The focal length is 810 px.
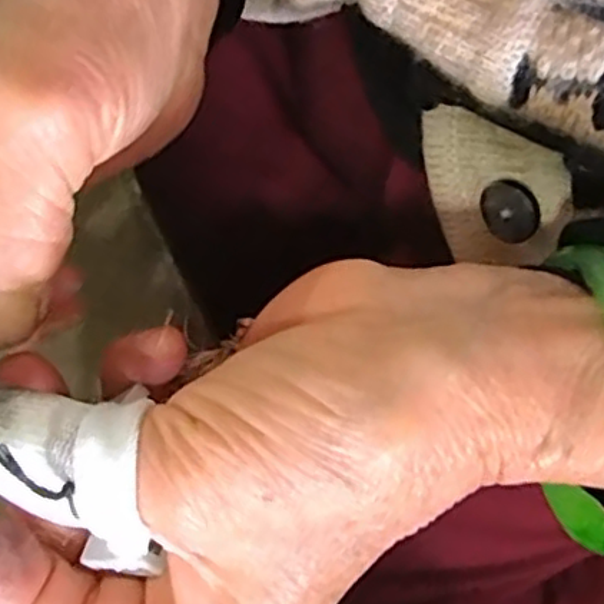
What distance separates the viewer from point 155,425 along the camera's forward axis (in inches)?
6.07

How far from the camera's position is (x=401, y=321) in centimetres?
16.5

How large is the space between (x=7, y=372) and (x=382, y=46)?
0.151 m

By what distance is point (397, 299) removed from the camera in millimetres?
172

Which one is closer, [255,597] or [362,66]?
[255,597]

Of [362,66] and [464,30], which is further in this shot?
[362,66]

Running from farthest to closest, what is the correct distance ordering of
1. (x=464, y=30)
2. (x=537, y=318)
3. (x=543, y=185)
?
(x=543, y=185), (x=464, y=30), (x=537, y=318)

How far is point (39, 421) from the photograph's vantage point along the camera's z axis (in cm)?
16.0

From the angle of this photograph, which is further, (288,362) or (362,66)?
(362,66)

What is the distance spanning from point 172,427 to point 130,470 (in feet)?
0.035

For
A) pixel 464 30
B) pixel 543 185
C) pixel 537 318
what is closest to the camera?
pixel 537 318

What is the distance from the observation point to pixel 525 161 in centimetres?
26.2

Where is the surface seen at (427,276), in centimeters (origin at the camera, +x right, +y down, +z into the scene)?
(2.8, -0.6, 17.9)

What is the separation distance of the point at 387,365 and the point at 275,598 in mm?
54

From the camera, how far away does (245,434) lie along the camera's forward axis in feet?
0.492

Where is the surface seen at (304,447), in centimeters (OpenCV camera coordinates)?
(0.0, 2.7, 15.0)

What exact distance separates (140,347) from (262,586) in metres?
0.064

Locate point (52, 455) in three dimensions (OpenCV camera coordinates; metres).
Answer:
(-0.047, 0.029, 0.155)

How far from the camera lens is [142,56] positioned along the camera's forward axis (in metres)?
0.178

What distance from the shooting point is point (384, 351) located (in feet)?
0.512

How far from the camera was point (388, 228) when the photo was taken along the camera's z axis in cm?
37.1

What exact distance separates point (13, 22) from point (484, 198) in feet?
0.499
